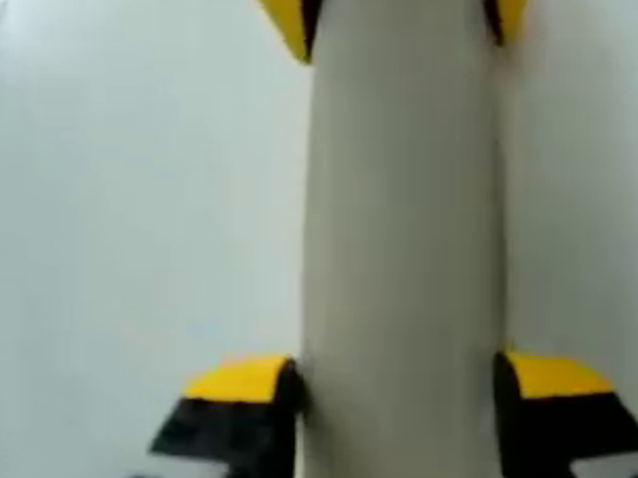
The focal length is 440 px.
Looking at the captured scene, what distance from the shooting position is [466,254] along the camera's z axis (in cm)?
11.2

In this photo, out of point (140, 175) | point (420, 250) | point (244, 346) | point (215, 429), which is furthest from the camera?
point (140, 175)

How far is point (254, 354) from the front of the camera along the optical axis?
16.9 cm

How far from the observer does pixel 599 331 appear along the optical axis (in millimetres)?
125

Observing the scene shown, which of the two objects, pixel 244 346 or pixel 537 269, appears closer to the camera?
pixel 537 269

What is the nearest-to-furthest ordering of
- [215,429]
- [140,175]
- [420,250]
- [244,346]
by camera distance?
[215,429] < [420,250] < [244,346] < [140,175]

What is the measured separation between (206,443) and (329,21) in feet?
0.400

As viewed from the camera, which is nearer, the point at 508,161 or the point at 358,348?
the point at 358,348

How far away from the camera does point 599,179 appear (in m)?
0.129

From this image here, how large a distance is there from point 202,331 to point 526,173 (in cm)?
14.3

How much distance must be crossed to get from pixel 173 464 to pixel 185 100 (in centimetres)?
16.9

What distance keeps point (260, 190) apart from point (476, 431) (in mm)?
120

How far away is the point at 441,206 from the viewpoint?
0.113 m

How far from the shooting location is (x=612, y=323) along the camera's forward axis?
123 mm

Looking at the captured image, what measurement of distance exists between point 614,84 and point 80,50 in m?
0.303

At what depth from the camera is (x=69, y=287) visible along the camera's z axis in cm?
21.5

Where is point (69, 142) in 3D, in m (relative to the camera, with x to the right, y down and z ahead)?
(-0.154, -0.050, 0.229)

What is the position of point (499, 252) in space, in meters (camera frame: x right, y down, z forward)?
(0.051, 0.005, 0.117)

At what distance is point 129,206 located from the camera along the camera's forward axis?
202 mm

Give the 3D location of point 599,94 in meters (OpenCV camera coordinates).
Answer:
(0.103, -0.051, 0.130)

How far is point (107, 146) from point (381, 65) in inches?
6.47

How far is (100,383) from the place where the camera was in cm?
20.0

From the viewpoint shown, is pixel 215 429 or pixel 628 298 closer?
pixel 215 429
